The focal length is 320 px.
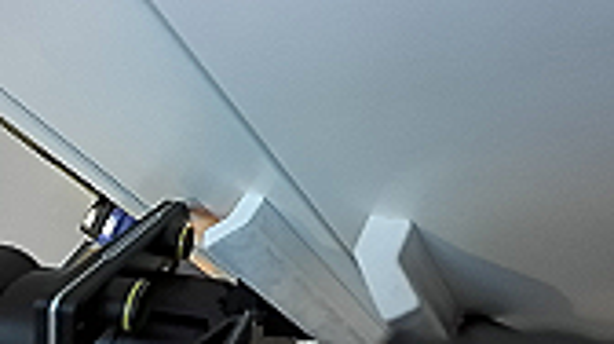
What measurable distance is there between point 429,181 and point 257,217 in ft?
0.24

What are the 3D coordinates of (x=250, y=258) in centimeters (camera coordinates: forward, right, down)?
(13.7, -2.0, 3.6)

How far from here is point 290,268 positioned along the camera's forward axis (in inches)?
5.72

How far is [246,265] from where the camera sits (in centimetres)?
13.9

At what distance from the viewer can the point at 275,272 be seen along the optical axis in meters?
0.14

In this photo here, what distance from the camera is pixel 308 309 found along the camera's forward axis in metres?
0.16

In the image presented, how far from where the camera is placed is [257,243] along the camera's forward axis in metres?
0.13

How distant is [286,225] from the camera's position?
0.449 ft

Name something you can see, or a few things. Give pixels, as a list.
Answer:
- door (440,111)
- slim vertical handle ridge (316,206)

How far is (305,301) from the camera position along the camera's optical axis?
158mm

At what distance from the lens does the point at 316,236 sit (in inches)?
5.30

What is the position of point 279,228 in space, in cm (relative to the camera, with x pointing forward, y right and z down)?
(13.5, -0.8, 2.3)
